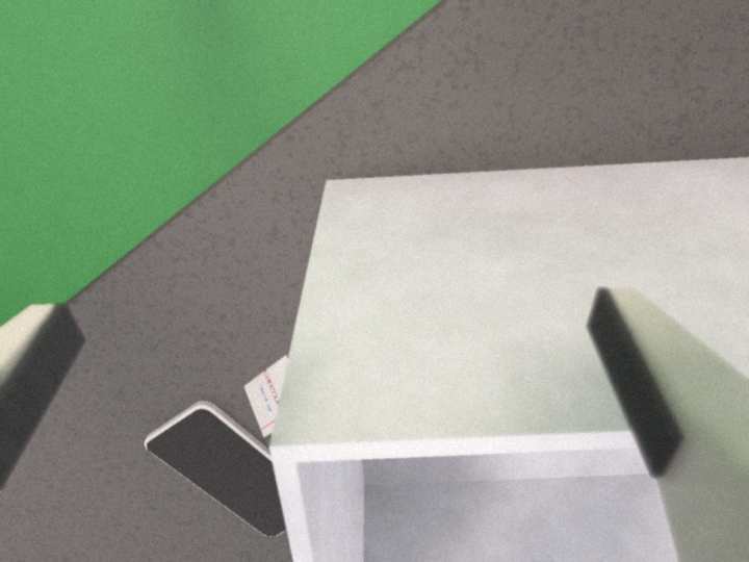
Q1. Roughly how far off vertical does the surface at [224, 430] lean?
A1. 89°

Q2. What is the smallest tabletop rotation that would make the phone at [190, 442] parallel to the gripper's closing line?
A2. 55°

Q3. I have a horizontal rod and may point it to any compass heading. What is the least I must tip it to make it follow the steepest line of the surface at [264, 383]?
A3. 48°

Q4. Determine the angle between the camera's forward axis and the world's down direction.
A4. 30°

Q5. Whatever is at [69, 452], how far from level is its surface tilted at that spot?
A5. 0°

